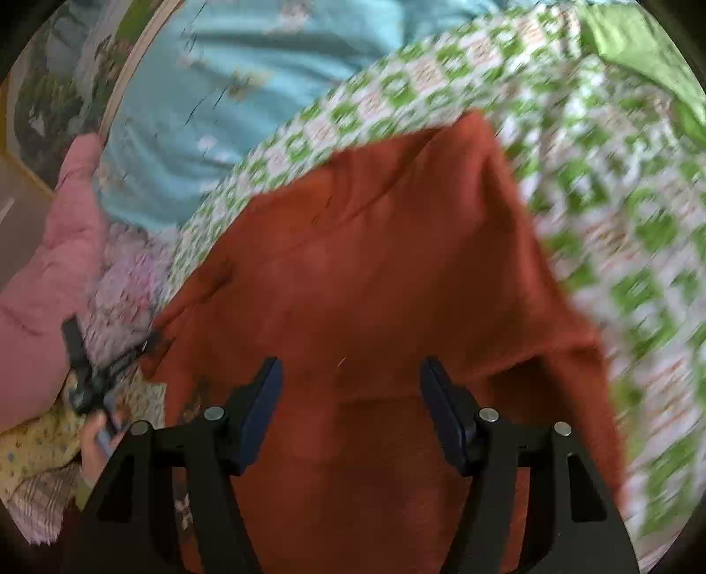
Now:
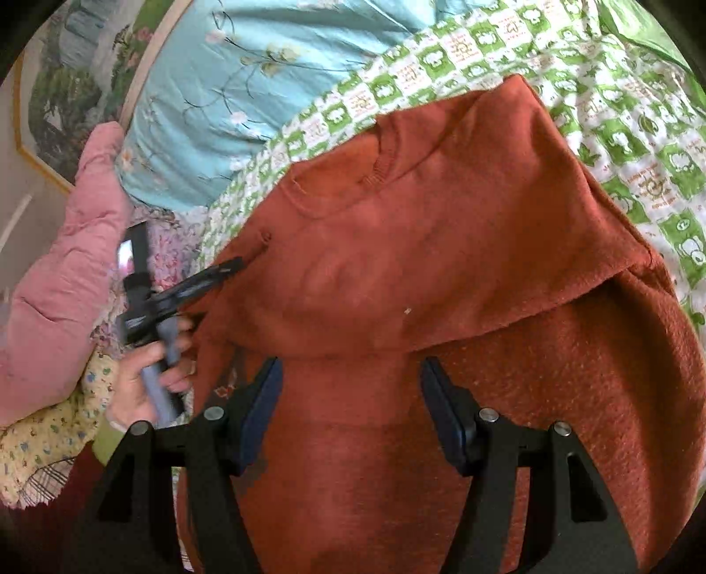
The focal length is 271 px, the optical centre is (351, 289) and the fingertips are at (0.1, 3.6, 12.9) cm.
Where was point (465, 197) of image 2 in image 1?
[408, 245]
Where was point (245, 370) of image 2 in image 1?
[209, 398]
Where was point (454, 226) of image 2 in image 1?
[393, 278]
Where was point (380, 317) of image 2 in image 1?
[321, 363]
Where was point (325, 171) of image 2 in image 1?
[282, 207]
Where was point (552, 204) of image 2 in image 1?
[490, 262]
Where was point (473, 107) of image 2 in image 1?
[426, 148]
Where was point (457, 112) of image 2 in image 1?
[409, 152]
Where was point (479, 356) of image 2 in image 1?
[396, 418]
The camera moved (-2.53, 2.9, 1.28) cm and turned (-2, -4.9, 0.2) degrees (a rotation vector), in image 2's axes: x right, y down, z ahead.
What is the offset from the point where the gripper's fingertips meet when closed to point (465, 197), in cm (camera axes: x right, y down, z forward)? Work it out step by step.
Same point in image 1: (408, 245)
Lens distortion: too large to triangulate
Depth ≈ 17.8 cm
Right of the camera ≈ 8.4 cm
Down from the camera ≈ -6.8 cm
Offset = (right, down, depth) - fingertips = (8.4, -6.8, 17.8) - (0.1, 3.6, 12.9) = (8.3, -10.4, 4.9) cm
Is that point where the fingertips would close? no
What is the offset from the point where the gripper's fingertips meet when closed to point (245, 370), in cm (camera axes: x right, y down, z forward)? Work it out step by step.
Same point in image 1: (209, 398)
Lens distortion: too large to triangulate
Depth ≈ 25.9 cm
Right of the camera ≈ -11.1 cm
Down from the camera ≈ 8.5 cm
Offset = (right, down, depth) - fingertips = (-11.1, 8.5, 25.9) - (0.1, 3.6, 12.9) = (-11.2, 4.9, 13.0) cm
Is that point where the fingertips would close? no
